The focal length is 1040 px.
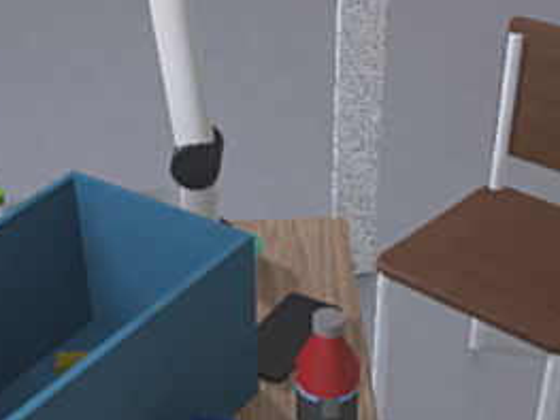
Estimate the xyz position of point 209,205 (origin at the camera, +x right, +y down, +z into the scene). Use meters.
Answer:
(-0.092, -0.006, 1.402)

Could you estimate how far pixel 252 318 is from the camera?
114.8cm

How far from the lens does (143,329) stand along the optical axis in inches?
38.48

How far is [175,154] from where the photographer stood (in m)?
1.35

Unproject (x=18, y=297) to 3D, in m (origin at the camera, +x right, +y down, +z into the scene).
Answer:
(-0.302, 0.101, 1.186)

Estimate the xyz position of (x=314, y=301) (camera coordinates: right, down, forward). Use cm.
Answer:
(4.2, 11.6, 134.9)

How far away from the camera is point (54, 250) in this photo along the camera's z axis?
47.95 inches

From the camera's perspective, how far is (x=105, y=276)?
4.148 ft

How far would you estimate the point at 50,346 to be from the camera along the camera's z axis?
1263mm

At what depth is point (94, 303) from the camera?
4.283ft

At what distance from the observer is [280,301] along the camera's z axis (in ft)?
4.47

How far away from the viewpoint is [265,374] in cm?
123.1
